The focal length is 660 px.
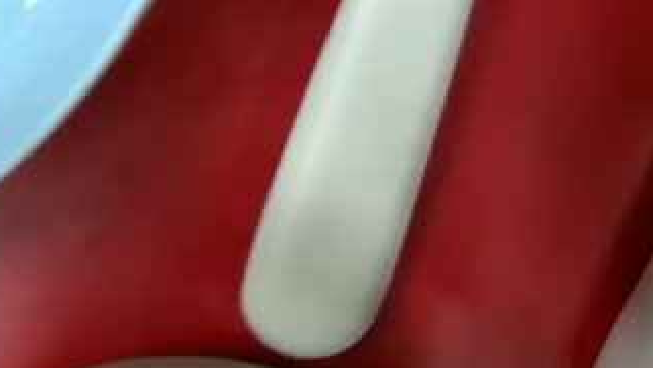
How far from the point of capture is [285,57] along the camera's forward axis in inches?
3.96

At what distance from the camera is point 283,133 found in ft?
0.340

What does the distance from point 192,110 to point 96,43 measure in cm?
2.3

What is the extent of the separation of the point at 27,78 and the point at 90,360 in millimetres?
51

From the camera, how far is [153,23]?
0.099 metres

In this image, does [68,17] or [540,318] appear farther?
[540,318]

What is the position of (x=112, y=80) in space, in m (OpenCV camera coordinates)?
(-0.032, -0.015, 0.101)

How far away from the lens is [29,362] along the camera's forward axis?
0.372 feet

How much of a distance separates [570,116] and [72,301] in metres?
0.086

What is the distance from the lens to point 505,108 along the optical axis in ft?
0.336

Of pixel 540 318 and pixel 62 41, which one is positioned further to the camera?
pixel 540 318

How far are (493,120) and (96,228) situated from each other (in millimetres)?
65

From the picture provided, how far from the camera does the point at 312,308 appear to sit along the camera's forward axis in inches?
4.15

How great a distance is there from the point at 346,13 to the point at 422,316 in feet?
0.170

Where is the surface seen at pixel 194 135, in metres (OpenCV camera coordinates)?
(-0.020, -0.007, 0.103)

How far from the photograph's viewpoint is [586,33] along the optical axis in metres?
0.100

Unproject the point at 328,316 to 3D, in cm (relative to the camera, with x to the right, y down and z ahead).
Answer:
(0.0, 2.2, 10.6)

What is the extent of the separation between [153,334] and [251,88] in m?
0.045

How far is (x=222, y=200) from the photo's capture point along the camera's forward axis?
0.349 feet

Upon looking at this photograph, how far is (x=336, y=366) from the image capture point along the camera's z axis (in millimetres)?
114
